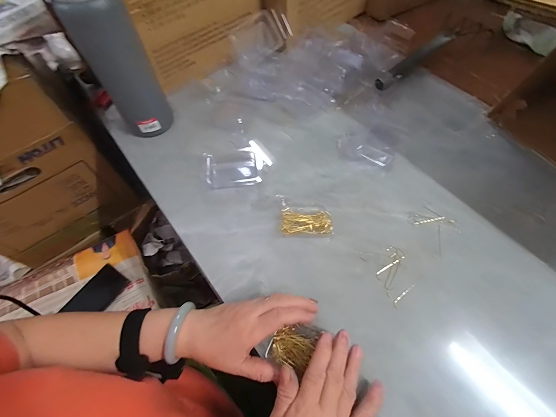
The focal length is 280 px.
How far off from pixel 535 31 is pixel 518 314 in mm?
657

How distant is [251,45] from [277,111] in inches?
7.42

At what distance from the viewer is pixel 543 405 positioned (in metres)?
0.298

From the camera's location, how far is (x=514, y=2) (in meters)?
0.316

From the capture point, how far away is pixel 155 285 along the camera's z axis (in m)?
0.670

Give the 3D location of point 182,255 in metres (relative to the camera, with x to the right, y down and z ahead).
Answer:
(-0.262, 0.130, 0.758)

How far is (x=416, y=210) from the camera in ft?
1.393

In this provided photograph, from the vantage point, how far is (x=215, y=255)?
0.397 meters

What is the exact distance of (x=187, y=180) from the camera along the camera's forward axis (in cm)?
46.4

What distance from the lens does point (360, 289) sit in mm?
370

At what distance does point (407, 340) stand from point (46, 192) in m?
0.753

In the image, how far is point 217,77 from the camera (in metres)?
0.609

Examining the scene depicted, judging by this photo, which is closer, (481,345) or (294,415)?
(294,415)

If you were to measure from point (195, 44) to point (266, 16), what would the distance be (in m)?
0.157

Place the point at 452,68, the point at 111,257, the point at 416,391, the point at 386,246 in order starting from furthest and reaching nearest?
the point at 111,257 → the point at 452,68 → the point at 386,246 → the point at 416,391

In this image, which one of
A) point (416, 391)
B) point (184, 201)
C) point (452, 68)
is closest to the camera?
point (416, 391)

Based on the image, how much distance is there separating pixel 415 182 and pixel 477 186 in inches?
3.66

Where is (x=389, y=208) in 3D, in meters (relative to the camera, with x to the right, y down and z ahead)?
(0.173, 0.000, 0.428)

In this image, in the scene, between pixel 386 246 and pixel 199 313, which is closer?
pixel 199 313

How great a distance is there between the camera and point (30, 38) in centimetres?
42.4

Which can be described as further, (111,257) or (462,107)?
(111,257)

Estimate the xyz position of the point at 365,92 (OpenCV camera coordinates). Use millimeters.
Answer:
(172, -228, 545)

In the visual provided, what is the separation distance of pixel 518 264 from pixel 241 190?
0.402 metres
